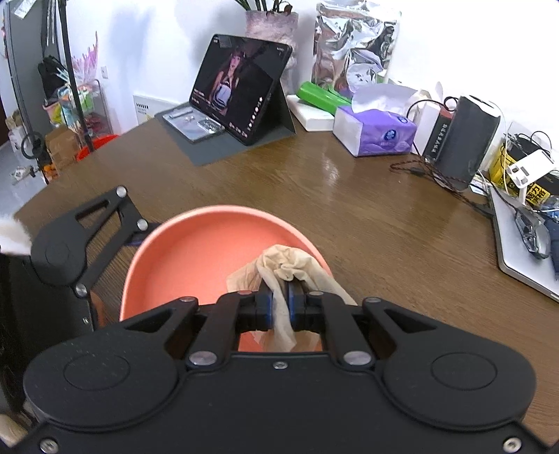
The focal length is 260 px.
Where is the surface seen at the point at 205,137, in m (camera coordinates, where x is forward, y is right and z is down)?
(0.468, -0.145, -0.160)

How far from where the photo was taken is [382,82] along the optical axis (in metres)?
0.519

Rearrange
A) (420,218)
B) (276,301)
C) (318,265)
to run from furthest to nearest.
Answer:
1. (420,218)
2. (318,265)
3. (276,301)

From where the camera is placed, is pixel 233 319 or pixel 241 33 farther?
pixel 241 33

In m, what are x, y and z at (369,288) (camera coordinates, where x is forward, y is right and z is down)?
(0.276, 0.100, 0.076)

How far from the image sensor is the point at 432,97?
447 mm

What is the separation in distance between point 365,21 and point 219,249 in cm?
58.7

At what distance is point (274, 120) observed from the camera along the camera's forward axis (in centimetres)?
51.4

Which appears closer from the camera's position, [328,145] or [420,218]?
[420,218]

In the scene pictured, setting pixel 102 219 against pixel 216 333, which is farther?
pixel 102 219

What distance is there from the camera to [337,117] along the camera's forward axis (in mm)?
487

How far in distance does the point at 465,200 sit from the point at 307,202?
12.24 inches

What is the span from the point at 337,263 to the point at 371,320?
225 millimetres

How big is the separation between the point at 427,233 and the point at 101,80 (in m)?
1.927

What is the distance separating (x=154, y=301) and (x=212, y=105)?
49.1 centimetres

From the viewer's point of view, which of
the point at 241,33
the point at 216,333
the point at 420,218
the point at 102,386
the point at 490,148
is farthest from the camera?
the point at 241,33

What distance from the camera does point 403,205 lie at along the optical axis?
14.83 inches

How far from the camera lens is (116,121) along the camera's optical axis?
1418 millimetres

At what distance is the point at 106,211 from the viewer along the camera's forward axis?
15.3 centimetres

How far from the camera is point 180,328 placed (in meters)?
0.068

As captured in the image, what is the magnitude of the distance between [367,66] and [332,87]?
105mm

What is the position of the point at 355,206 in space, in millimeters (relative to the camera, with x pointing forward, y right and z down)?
(369, 109, -21)

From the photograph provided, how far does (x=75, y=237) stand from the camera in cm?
13.4
